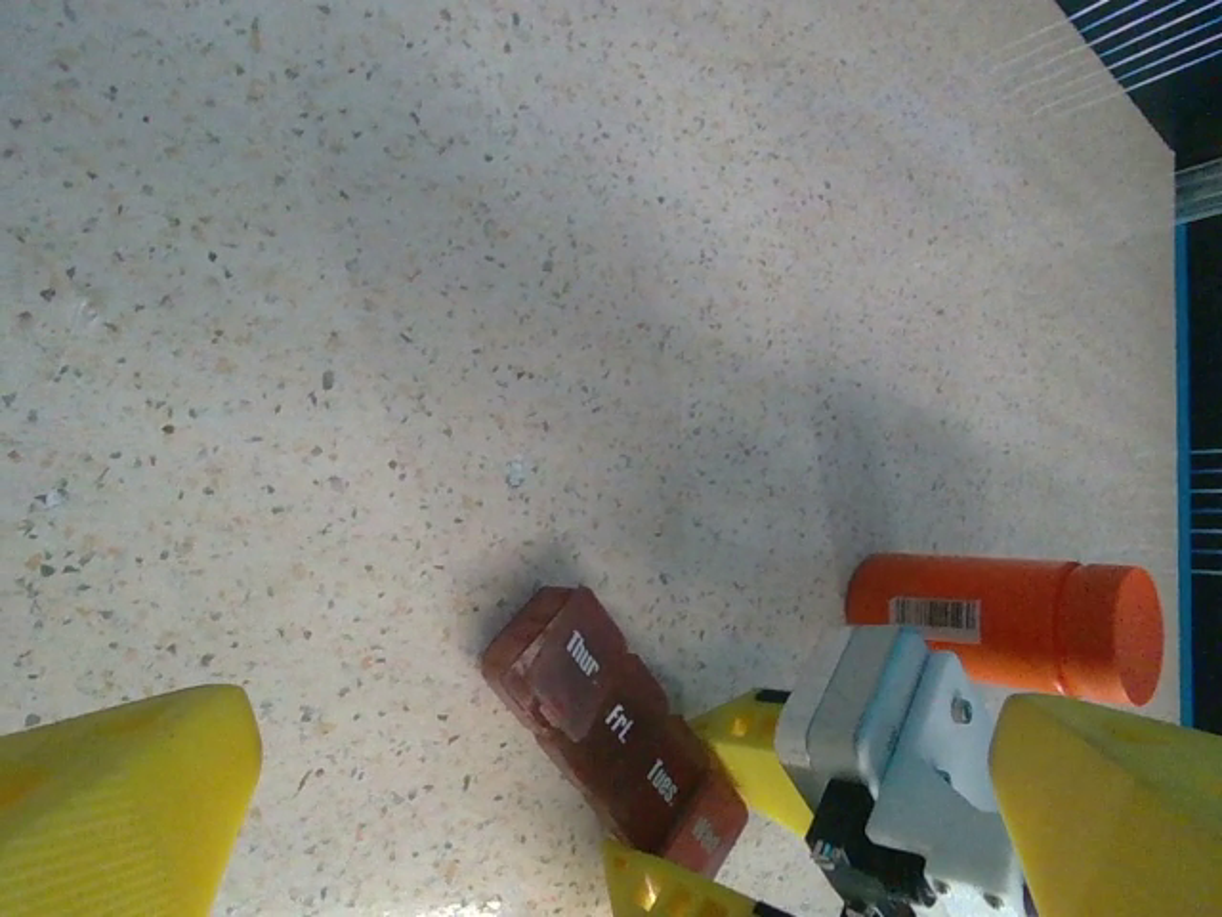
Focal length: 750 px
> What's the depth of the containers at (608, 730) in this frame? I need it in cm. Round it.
23 cm from the camera.
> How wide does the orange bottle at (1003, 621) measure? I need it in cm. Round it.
Probably around 5 cm.
